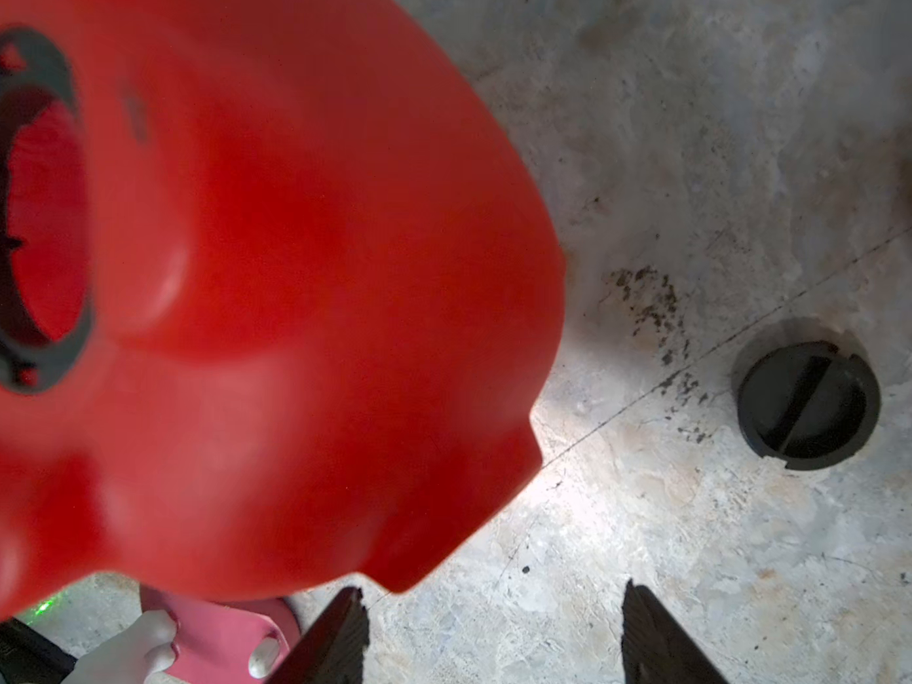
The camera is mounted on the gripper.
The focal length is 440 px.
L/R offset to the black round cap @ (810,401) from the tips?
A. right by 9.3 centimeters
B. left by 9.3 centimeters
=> A. right by 9.3 centimeters
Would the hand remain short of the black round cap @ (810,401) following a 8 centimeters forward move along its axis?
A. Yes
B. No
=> B. No
